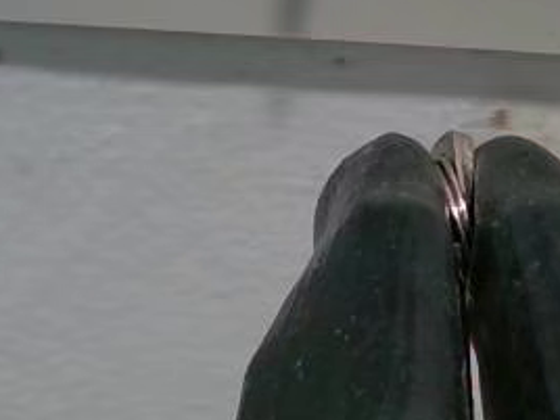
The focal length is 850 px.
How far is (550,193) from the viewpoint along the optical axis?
77mm

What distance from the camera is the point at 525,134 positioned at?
6.55 inches

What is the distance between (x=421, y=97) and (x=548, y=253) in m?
0.105

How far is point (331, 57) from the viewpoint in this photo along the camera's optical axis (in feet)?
0.567

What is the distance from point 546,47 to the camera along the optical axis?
15.7cm

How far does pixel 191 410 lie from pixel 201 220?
0.056 m

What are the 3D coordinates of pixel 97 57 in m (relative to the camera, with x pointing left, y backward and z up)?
(0.041, -0.192, 0.034)

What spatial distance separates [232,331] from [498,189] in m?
0.139

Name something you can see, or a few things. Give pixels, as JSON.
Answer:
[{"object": "metal key ring", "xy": [452, 157]}]

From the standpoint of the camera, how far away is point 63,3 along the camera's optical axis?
0.187 metres

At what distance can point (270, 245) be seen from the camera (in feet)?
0.651

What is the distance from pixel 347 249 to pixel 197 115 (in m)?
0.121

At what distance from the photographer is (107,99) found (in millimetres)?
196

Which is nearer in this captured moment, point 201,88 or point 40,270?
point 201,88

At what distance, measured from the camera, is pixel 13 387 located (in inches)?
9.72

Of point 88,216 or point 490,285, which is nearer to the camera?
point 490,285

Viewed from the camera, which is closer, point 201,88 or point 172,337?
point 201,88

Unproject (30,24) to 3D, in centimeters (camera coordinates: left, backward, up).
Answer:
(5.6, -19.4, 4.2)
